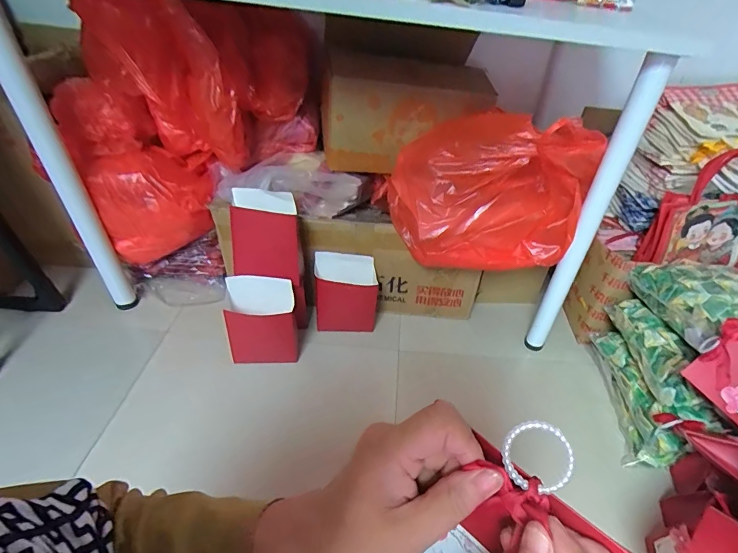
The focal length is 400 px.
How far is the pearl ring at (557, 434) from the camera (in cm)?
21.4
